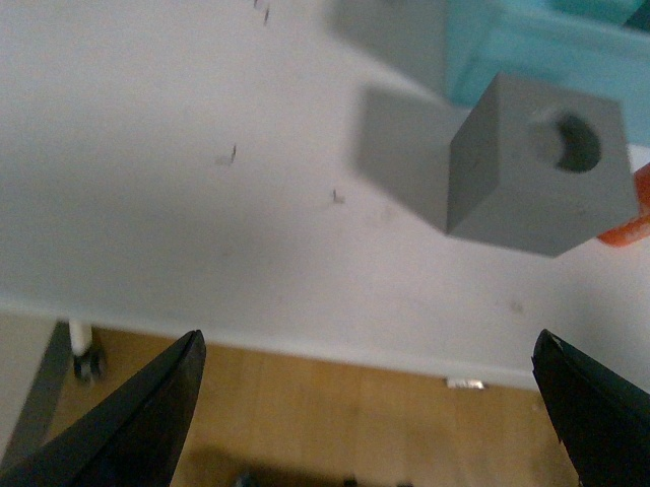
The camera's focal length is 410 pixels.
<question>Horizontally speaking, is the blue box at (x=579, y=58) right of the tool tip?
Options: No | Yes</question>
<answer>Yes</answer>
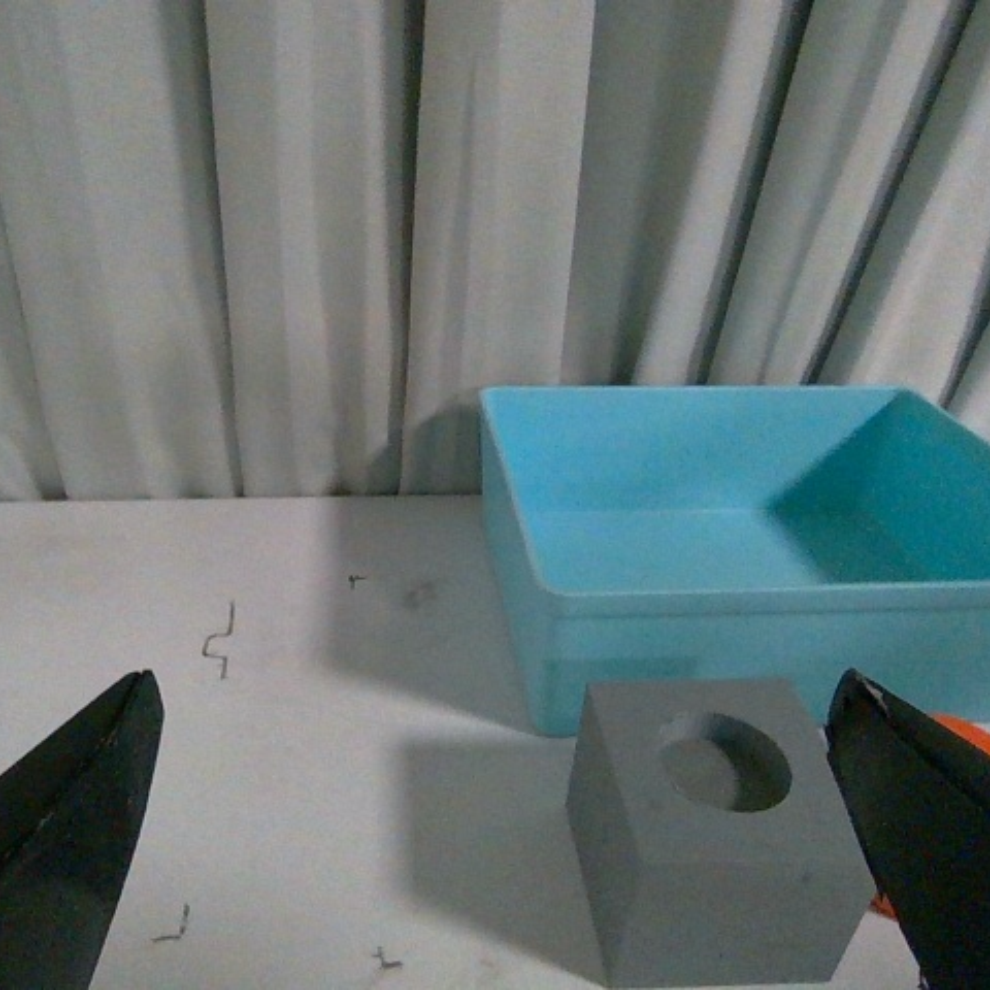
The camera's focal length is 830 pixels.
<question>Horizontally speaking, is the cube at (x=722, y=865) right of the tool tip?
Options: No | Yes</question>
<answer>Yes</answer>
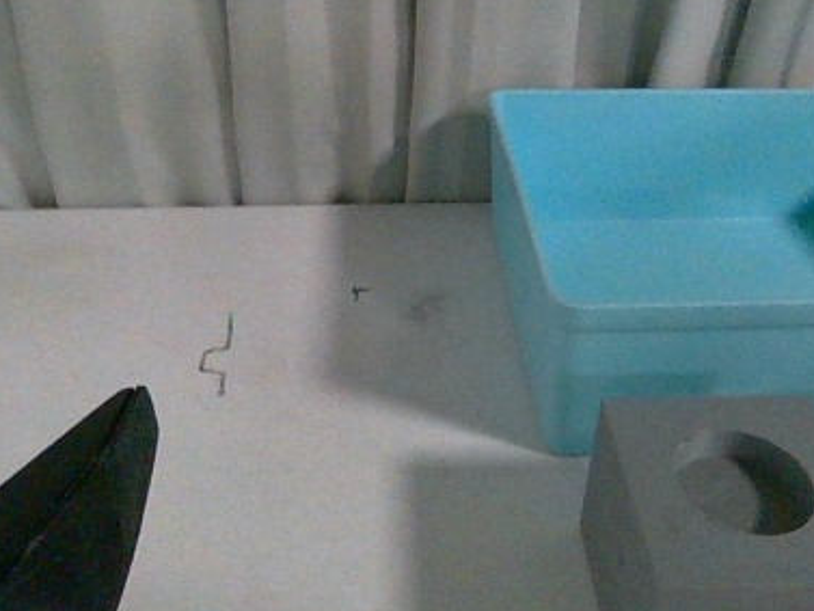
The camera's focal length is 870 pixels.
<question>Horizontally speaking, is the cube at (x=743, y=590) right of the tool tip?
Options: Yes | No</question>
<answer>Yes</answer>
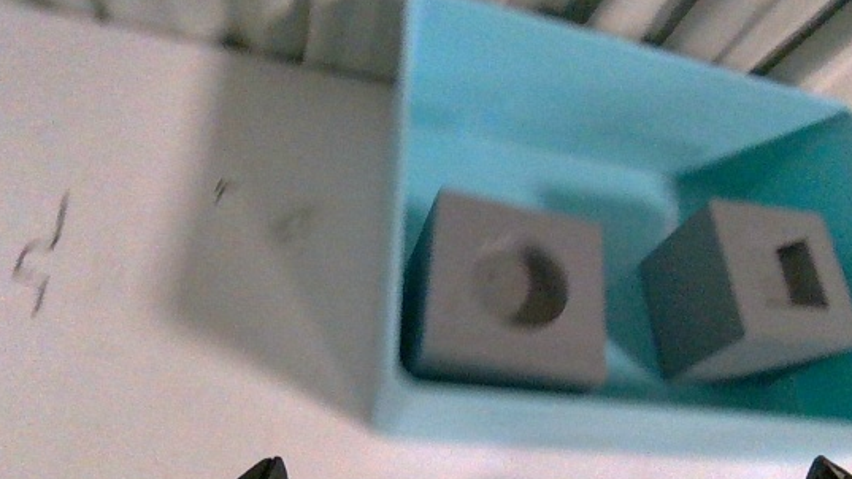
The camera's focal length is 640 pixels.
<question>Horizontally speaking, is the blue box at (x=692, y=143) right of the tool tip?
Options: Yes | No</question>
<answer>Yes</answer>
